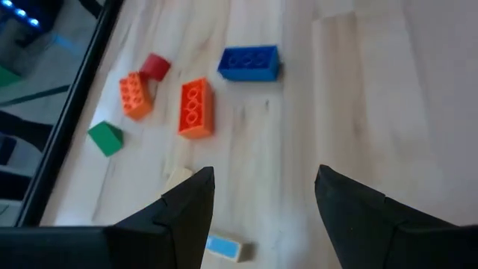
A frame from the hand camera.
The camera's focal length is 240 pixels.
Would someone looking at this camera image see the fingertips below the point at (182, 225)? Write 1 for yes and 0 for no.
0.
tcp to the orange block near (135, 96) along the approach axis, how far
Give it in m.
0.219 m in the pointing direction.
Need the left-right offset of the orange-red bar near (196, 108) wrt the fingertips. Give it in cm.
Maybe 6.0 cm to the left.
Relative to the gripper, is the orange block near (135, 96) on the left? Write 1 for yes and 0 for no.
1
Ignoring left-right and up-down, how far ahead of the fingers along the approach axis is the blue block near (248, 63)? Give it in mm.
That'd be 175 mm.
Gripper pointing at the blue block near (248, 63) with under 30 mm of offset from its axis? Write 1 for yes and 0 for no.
0
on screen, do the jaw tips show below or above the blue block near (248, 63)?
The jaw tips appear below the blue block near (248, 63) in the photo.
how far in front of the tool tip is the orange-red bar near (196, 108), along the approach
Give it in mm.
I'd say 161 mm.
